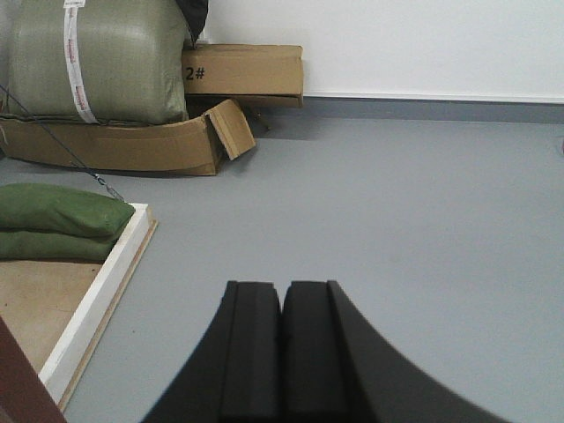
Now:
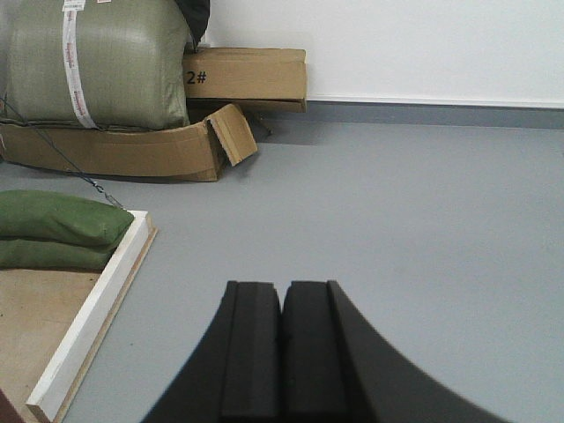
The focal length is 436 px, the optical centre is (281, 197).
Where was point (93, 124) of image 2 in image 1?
[94, 119]
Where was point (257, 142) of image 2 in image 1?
[255, 137]
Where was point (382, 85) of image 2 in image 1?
[378, 80]
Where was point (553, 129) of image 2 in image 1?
[546, 124]
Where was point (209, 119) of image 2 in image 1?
[207, 114]
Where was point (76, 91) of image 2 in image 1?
[77, 86]
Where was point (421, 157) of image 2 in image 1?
[416, 151]
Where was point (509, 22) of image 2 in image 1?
[502, 18]
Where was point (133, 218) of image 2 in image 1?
[134, 210]
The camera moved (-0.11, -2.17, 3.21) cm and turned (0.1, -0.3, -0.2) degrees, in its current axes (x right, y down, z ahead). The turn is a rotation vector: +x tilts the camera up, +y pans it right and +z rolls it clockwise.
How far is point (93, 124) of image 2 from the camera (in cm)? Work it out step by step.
Same point in image 1: (94, 119)
Lens distortion: small
Without the rotation = (94, 119) rotated by (-0.1, 0.3, 0.2) degrees = (97, 119)
Disparity in y = 119 - 124 = -5 px, too small to triangulate
Depth ≈ 157.0 cm
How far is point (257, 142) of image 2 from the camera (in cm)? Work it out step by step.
Same point in image 1: (255, 137)
Lens distortion: small
Without the rotation = (255, 137) rotated by (-0.1, 0.3, 0.2) degrees = (258, 138)
Disparity in y = 138 - 142 = -4 px, too small to triangulate
Depth ≈ 200.0 cm
